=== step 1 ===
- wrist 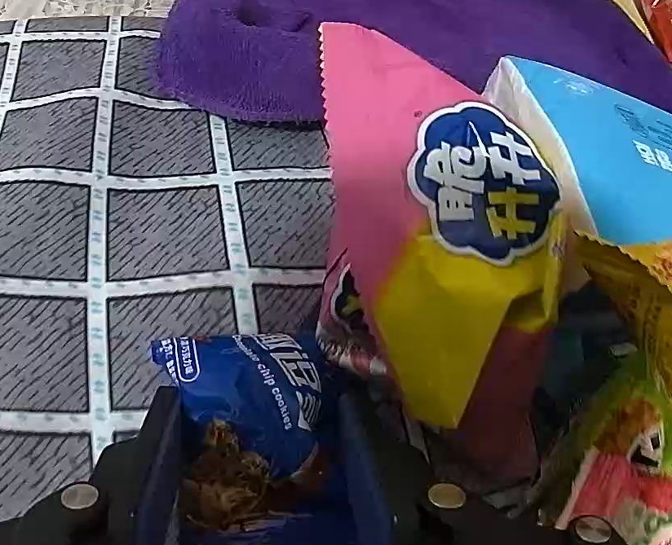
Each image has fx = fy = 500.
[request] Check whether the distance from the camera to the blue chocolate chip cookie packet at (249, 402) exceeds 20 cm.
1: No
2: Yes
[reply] 1
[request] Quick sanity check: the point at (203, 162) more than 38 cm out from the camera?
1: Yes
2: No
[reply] 2
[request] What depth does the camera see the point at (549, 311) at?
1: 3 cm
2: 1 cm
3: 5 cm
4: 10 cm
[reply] 4
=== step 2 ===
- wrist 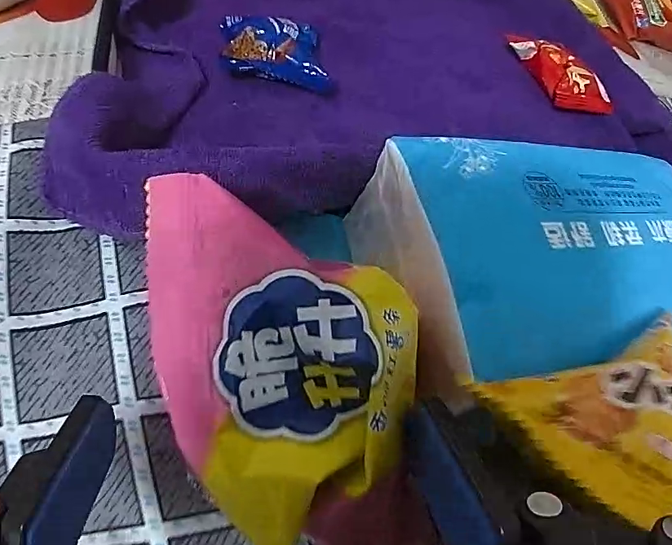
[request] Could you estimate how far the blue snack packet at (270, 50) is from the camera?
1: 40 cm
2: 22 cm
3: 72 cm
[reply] 2
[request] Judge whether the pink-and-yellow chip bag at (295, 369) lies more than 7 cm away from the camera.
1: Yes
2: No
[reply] 1
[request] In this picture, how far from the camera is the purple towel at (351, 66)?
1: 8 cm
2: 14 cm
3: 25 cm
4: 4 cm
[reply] 3
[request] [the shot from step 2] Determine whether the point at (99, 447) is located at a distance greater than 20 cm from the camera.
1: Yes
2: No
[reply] 2
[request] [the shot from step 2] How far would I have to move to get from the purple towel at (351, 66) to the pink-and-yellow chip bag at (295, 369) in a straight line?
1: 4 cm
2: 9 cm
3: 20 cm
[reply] 3
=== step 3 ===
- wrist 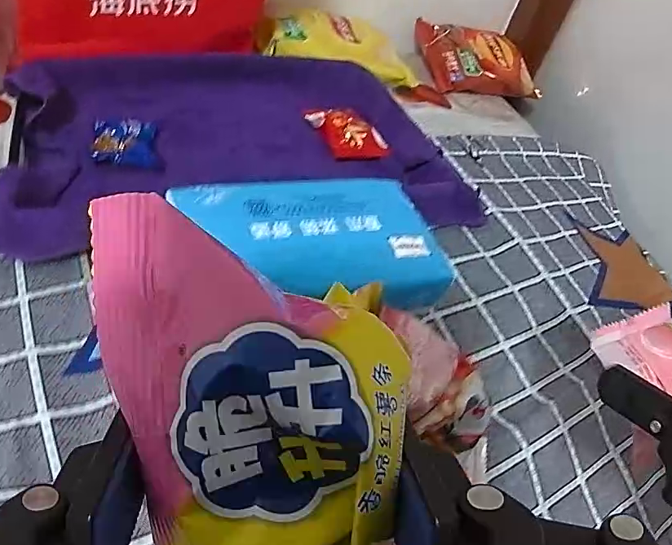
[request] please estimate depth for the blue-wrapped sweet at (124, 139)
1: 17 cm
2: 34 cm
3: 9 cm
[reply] 2
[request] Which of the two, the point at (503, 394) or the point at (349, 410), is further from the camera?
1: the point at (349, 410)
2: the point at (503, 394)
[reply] 2
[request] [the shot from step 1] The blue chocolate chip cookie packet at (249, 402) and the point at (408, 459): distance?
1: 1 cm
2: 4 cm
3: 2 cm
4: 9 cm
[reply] 2
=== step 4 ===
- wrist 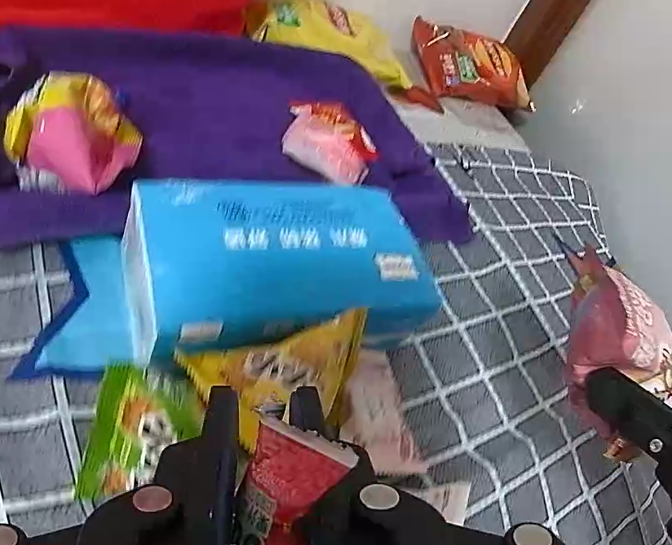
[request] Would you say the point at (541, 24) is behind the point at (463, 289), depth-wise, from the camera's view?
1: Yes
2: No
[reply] 1
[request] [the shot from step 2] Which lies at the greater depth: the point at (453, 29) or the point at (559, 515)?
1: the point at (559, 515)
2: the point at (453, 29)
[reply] 2
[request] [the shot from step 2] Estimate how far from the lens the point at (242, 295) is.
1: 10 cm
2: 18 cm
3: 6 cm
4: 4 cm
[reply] 1
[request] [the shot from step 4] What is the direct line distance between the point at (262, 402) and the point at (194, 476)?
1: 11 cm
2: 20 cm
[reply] 1
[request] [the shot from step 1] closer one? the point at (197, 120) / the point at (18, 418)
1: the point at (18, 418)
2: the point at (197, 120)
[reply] 1
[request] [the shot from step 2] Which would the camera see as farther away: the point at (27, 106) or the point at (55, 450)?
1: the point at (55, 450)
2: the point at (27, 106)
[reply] 2
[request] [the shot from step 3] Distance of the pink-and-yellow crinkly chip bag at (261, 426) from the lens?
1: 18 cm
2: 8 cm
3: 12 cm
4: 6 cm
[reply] 2
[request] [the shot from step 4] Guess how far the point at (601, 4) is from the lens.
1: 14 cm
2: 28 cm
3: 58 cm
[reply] 3
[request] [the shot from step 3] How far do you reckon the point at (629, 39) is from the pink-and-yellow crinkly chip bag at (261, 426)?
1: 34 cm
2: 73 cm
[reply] 2
